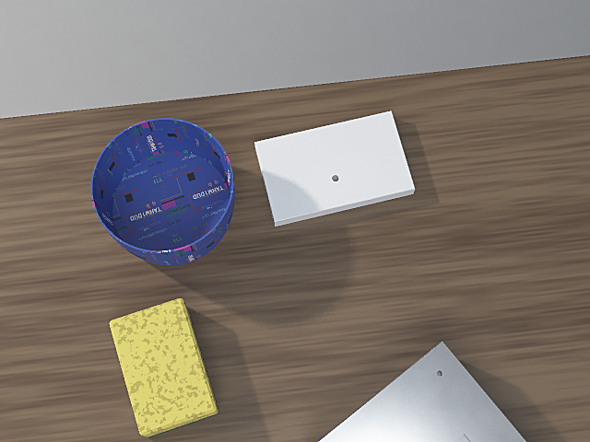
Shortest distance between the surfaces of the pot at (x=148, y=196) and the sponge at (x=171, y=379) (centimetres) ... 3
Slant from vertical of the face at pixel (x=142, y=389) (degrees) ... 90
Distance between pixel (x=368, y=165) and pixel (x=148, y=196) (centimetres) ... 19
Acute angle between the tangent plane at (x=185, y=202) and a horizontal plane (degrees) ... 0
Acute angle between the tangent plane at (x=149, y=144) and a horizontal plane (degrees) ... 84
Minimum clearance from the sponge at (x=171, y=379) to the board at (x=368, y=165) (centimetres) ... 10
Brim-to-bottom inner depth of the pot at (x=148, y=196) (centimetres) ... 6
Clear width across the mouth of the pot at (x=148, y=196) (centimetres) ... 11
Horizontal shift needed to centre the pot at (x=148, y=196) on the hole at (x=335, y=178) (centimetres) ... 14
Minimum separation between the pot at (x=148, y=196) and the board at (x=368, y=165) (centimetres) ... 3
